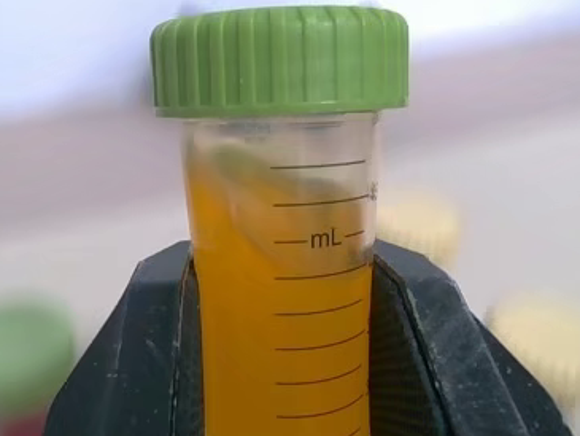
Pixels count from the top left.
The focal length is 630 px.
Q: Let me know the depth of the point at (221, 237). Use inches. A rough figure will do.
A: 3 inches
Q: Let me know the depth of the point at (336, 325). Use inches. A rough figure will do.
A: 3 inches
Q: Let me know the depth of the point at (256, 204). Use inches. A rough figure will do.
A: 3 inches
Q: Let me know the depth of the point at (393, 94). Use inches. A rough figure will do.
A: 3 inches
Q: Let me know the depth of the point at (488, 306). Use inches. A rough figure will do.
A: 14 inches
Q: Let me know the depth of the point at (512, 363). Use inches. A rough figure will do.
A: 3 inches
